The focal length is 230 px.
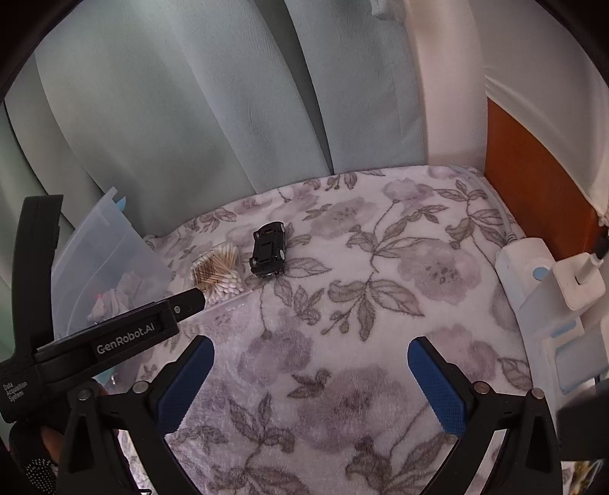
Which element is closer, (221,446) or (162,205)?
(221,446)

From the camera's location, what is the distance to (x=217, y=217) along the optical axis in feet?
1.15

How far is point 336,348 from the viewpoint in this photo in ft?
0.55

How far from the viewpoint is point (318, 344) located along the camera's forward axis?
6.86 inches

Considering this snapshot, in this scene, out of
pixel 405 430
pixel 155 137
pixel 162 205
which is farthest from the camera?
pixel 162 205

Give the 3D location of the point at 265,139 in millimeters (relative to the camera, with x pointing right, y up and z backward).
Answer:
(-50, 150, -241)

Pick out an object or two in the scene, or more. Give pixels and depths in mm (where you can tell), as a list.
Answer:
- container (110, 251): 206 mm
- swab bag (219, 273): 236 mm
- brown wooden panel (532, 183)
- car (268, 249): 226 mm

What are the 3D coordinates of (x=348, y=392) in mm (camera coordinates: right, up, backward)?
(27, -85, -143)

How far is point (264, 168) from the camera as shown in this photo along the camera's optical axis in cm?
28.1

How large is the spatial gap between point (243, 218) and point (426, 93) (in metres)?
0.30

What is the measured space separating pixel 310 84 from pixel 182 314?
0.25 m

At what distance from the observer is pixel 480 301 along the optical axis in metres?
0.14

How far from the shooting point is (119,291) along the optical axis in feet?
0.71

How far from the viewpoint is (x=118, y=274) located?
218 mm

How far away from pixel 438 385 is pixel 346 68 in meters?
0.26

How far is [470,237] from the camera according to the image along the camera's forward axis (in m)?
0.18

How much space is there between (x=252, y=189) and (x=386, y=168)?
192mm

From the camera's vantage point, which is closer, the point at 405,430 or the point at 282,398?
the point at 405,430
